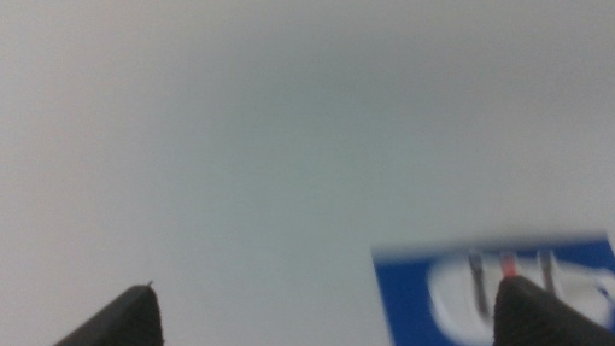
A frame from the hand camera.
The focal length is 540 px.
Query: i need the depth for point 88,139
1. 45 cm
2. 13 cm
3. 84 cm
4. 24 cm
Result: 1
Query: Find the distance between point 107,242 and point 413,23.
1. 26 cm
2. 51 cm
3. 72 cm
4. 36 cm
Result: 4
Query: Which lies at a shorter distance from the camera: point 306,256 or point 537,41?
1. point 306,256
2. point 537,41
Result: 1
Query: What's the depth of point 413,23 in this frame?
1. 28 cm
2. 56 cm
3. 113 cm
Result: 2
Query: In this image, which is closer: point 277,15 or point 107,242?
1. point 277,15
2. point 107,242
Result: 2
